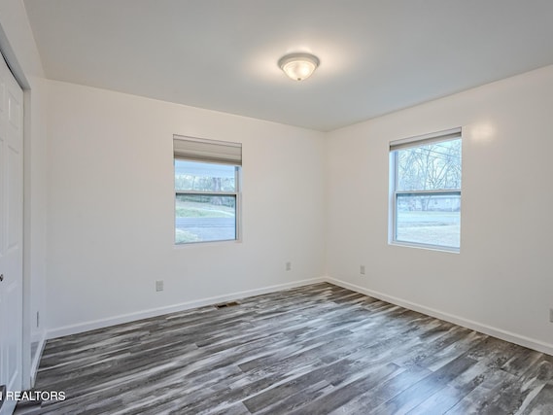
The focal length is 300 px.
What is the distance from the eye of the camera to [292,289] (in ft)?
14.8

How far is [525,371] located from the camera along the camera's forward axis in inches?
88.0

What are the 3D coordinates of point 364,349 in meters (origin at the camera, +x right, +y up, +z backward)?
(0.80, -1.27, -2.65)

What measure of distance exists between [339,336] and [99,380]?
2030mm

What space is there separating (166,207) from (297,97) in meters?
1.99

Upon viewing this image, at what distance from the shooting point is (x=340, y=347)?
2.70 m

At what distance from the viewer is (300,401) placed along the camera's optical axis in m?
1.97

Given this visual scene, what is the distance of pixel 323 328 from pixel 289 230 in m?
1.77

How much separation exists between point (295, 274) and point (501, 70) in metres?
3.51

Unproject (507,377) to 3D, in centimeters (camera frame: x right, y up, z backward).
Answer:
(174, -128, -217)

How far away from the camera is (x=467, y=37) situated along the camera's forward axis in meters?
2.10

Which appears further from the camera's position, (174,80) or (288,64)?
(174,80)

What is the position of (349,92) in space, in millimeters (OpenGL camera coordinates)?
(787, 1229, -3175)

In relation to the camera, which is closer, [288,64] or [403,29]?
[403,29]

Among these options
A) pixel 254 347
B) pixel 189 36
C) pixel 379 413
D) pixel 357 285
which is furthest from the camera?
pixel 357 285

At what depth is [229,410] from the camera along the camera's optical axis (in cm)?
190

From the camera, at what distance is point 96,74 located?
285 cm

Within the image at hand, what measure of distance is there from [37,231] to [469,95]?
4170mm

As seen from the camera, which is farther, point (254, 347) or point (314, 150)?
point (314, 150)

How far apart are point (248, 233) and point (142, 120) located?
1.91 m

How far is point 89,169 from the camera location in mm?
3168

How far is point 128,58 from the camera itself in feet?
8.38

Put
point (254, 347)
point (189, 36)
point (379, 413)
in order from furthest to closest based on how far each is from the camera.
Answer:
point (254, 347) → point (189, 36) → point (379, 413)
